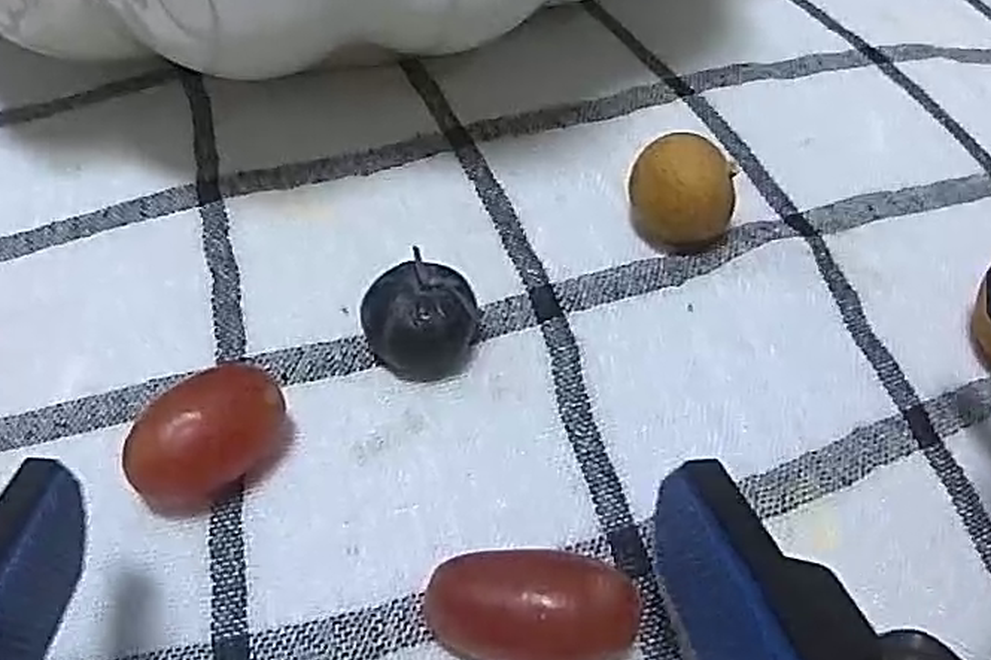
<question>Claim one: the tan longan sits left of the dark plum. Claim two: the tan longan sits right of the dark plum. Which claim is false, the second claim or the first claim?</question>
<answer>the first claim</answer>
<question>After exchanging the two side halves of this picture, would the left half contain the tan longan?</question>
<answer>yes</answer>
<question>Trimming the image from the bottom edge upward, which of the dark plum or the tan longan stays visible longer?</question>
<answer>the tan longan</answer>
